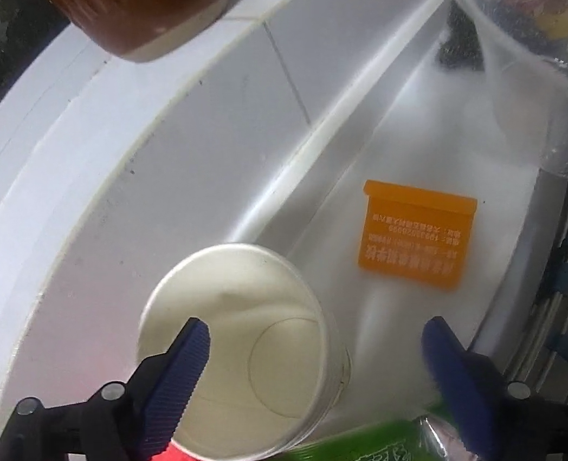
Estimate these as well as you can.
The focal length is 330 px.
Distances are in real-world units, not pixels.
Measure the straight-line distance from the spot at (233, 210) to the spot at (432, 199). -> Roughly 10.7 centimeters
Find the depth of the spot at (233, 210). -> Roughly 18.4 centimeters
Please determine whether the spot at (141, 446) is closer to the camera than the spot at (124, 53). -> Yes
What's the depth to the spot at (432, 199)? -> Roughly 15.9 centimeters
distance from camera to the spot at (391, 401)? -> Roughly 15.2 centimeters
